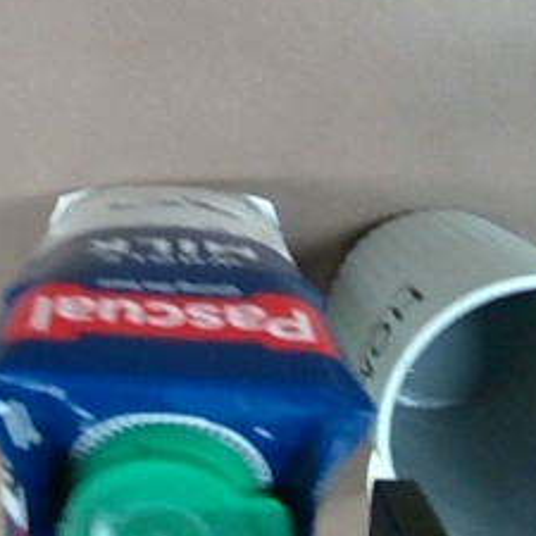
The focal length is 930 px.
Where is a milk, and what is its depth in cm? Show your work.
Pixel: (160, 365)
Edges: (1, 465), (339, 465)
Size in pixels = 339 − 1 = 338 px
Physical size ≈ 5.4 cm
Distance from the camera = focal length × physical size / size in pixels = 930 × 5.4 / 338 = 14.9 cm
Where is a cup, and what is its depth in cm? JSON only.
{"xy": [530, 410], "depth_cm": 30.4}
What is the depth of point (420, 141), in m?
0.32
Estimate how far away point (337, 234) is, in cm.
32.6
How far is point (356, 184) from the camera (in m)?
0.32
